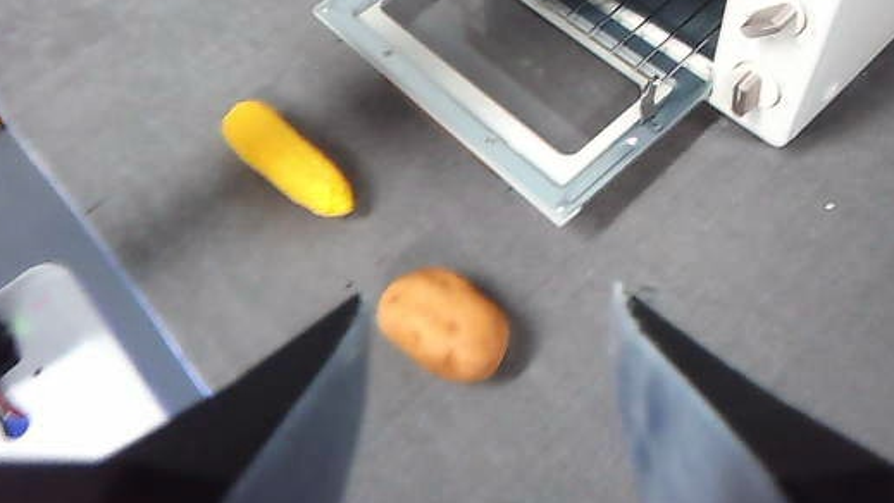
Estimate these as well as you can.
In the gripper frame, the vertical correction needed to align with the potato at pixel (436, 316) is 0.194 metres down.
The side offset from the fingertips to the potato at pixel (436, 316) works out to 0.038 metres to the left.
